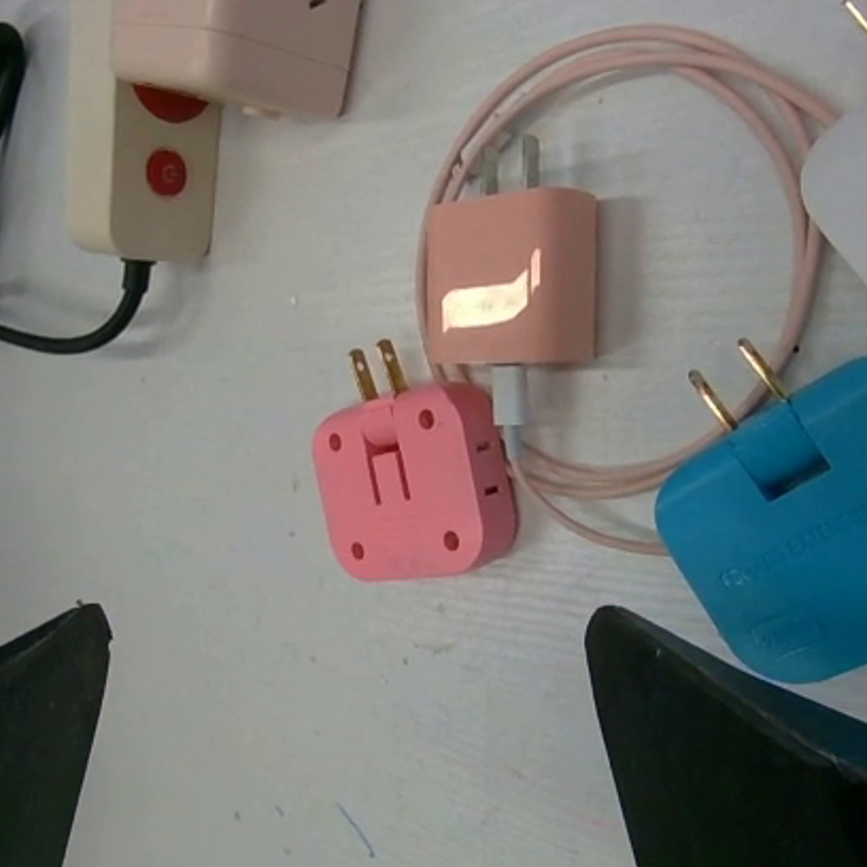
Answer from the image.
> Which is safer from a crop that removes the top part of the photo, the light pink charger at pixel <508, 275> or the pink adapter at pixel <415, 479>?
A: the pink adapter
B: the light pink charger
A
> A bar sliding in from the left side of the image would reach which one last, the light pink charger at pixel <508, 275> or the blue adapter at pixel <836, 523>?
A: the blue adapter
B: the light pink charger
A
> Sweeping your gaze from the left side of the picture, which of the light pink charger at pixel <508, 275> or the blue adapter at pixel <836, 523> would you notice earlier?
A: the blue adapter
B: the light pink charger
B
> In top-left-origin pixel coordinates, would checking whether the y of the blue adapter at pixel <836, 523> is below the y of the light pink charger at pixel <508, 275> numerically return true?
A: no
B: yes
A
